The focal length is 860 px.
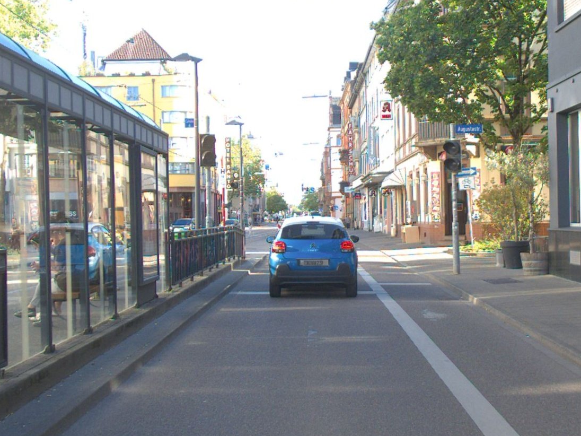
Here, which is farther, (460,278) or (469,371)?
(460,278)

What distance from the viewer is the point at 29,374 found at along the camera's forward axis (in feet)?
22.4

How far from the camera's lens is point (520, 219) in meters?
23.7

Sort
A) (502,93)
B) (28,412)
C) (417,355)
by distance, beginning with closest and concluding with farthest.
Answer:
(28,412)
(417,355)
(502,93)

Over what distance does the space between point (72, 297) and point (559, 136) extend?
12119 millimetres

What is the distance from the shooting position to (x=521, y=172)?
1893cm

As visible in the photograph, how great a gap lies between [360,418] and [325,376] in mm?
1627

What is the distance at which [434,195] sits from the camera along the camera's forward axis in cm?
3717

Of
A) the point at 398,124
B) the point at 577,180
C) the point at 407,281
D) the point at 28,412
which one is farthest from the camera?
the point at 398,124

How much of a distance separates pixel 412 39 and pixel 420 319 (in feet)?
65.3

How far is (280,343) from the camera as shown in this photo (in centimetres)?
1025

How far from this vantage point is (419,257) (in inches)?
1124

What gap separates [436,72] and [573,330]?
18.6 metres

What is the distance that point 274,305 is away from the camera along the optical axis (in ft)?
47.8

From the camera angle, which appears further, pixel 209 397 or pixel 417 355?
pixel 417 355

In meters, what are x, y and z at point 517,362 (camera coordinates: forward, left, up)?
(8.82, -2.37, -1.43)

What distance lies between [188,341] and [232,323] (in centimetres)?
159

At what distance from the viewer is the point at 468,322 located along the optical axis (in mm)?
11980

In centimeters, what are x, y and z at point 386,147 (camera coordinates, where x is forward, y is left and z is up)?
(5783, -650, 454)

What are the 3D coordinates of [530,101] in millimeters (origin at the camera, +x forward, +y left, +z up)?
(30088, -8539, 3957)

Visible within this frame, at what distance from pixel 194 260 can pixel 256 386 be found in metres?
9.08

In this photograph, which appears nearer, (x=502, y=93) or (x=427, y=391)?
(x=427, y=391)

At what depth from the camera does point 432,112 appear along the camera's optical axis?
3317cm
